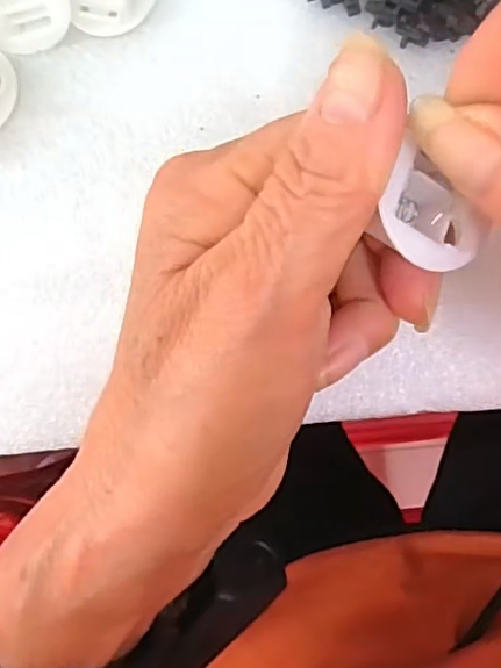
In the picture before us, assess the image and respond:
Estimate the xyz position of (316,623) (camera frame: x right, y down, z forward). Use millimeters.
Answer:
(30, 131, 304)

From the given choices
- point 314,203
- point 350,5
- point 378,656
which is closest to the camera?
point 314,203

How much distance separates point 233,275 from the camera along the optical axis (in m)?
0.127

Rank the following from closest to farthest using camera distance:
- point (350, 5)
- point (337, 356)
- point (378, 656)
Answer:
point (337, 356) → point (350, 5) → point (378, 656)

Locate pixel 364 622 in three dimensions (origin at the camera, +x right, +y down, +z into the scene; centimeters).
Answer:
(5.1, 12.8, 29.8)

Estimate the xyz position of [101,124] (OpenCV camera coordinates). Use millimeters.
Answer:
(-49, -69, 212)

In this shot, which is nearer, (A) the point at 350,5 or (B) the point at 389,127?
(B) the point at 389,127

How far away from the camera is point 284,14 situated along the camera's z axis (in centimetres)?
20.3

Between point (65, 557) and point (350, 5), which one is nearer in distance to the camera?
point (65, 557)

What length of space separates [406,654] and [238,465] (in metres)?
0.195

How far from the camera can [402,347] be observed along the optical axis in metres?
0.203

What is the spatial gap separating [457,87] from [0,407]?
168 mm

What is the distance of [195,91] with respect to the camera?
8.16 inches

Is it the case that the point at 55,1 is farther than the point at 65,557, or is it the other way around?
the point at 55,1

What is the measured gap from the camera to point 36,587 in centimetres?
14.7

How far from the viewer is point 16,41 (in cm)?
21.0

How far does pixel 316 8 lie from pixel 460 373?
0.124m

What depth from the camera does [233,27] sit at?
0.207 m

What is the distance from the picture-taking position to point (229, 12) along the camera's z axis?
206 millimetres

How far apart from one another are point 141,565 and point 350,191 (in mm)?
91

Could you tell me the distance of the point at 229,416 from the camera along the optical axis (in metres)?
0.129

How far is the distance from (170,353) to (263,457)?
29mm

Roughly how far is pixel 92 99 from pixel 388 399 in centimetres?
13.7
